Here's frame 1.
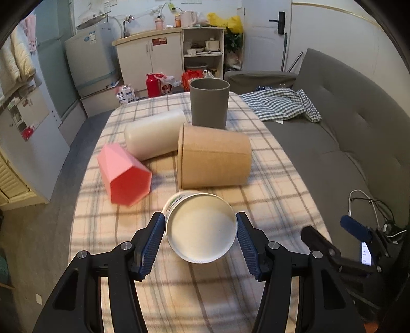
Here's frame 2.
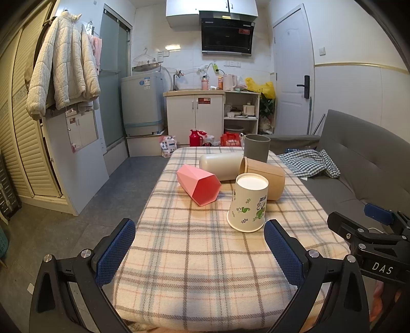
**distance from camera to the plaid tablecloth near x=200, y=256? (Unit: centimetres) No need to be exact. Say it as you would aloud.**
twenty-one centimetres

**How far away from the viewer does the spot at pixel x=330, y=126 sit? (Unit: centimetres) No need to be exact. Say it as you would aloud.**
eighty-five centimetres

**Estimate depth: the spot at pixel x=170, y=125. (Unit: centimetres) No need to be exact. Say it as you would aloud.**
one hundred ninety-four centimetres

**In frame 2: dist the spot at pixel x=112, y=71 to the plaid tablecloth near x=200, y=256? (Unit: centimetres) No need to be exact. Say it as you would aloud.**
two hundred four centimetres

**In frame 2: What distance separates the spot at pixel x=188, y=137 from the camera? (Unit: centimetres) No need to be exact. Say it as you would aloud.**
two hundred centimetres

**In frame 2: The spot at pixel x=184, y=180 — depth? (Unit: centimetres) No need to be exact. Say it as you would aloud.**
thirty-three centimetres

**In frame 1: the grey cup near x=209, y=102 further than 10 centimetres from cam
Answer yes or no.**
yes

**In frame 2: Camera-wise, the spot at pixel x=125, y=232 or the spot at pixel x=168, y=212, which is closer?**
the spot at pixel x=125, y=232

